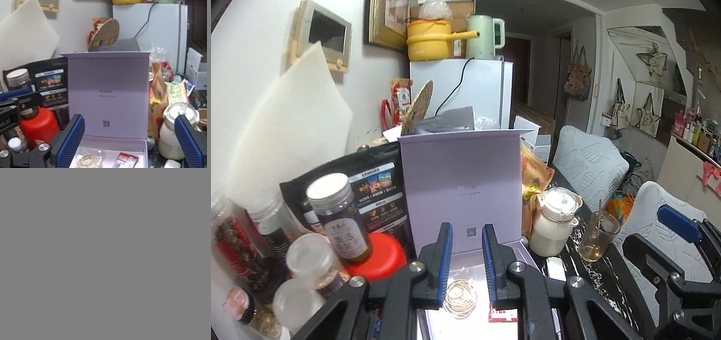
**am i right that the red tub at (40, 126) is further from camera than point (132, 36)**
no

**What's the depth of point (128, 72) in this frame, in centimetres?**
37.8 centimetres

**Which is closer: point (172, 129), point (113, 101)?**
point (172, 129)

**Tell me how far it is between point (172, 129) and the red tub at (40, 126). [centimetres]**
31.8 centimetres

